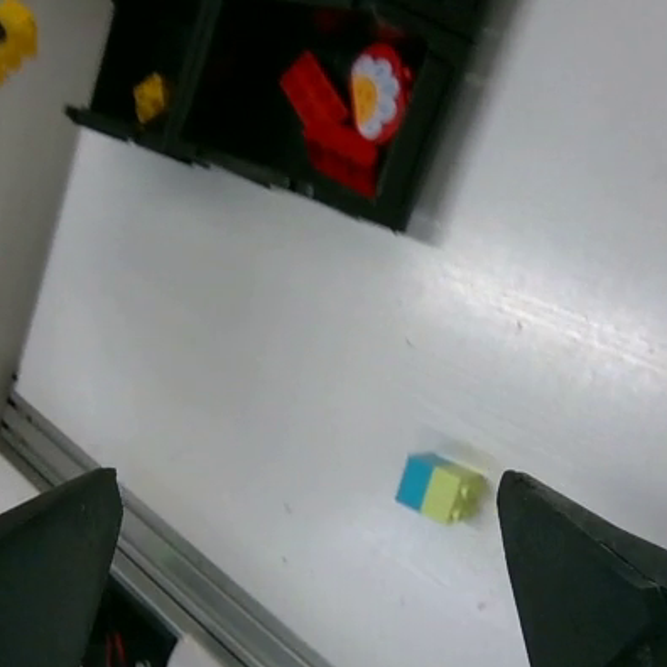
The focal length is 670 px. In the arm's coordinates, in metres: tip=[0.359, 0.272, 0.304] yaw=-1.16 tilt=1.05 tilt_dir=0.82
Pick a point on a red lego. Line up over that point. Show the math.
Red lego: pixel (308, 88)
Where the gripper would land: (608, 455)
Gap right in the picture ≈ -0.191 m
Gap up in the picture ≈ 0.259 m
Picture right, in the arm's axes = (cos(yaw), sin(yaw)) = (cos(-1.16), sin(-1.16)) = (0.399, -0.917)
Picture up, in the arm's axes = (-sin(yaw), cos(yaw)) = (0.917, 0.399)
Move = gap right × picture right + gap up × picture up = -0.191 × (0.399, -0.917) + 0.259 × (0.917, 0.399) = (0.161, 0.278) m
Target = tip + move = (0.359, 0.272) + (0.161, 0.278) = (0.520, 0.550) m
Length of the move = √(0.161² + 0.278²) = 0.321 m
Lined up to begin with (within 0.02 m)? 0.321 ≥ 0.02, so no
